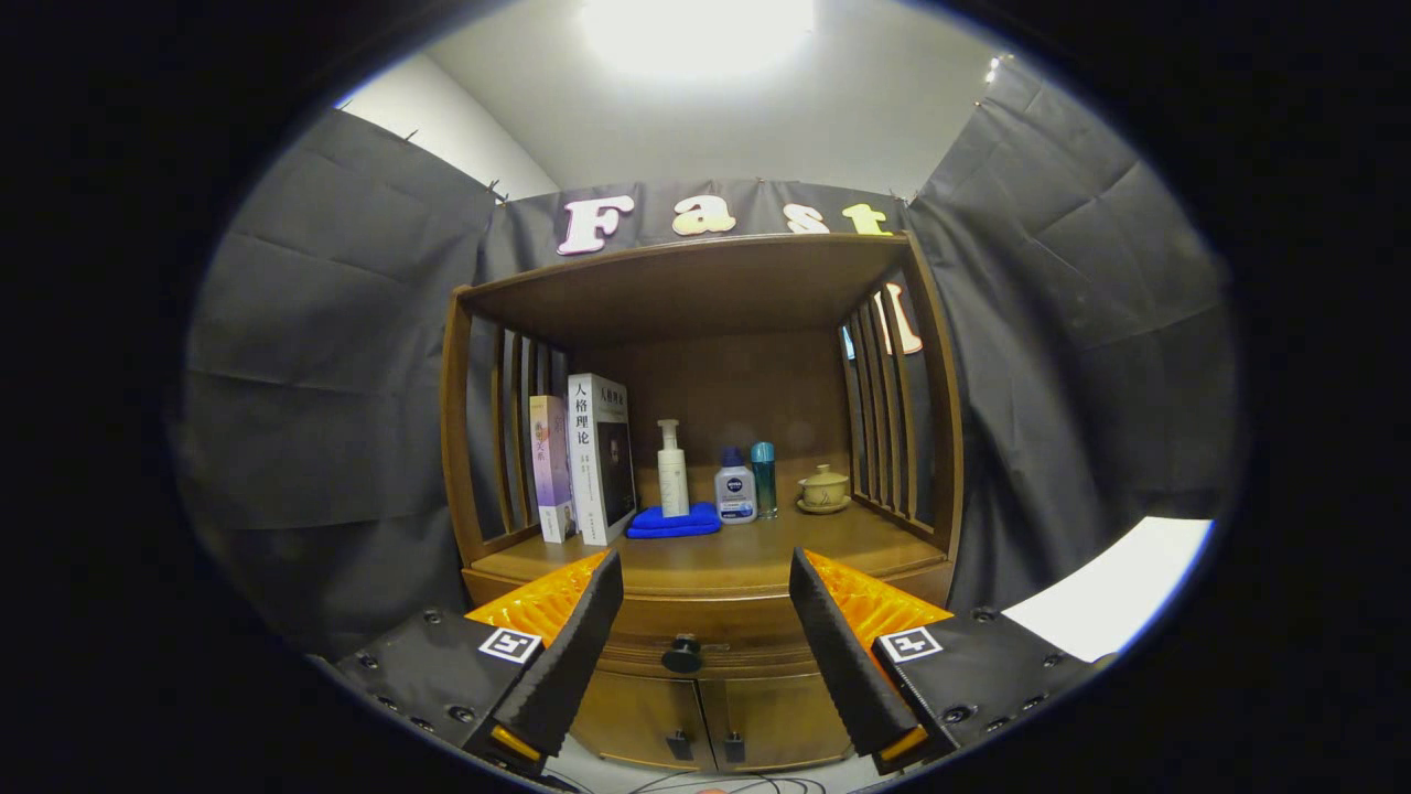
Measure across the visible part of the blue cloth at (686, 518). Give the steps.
Real span ≈ 12.7 cm
Edge pixels: (631, 524), (718, 516)
Apparent span = √((718 - 631)² + (524 - 516)²) = 87 px
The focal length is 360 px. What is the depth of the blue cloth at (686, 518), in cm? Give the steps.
Depth = focal length · real span / apparent span = 360 · 12.7 / 87 = 52.6 cm
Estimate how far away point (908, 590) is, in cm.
27.8
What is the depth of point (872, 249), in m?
0.351
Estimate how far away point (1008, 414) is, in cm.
81.6
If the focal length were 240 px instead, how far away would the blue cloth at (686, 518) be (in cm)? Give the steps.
Depth = focal length · real span / apparent span = 240 · 12.7 / 87 = 35.0 cm
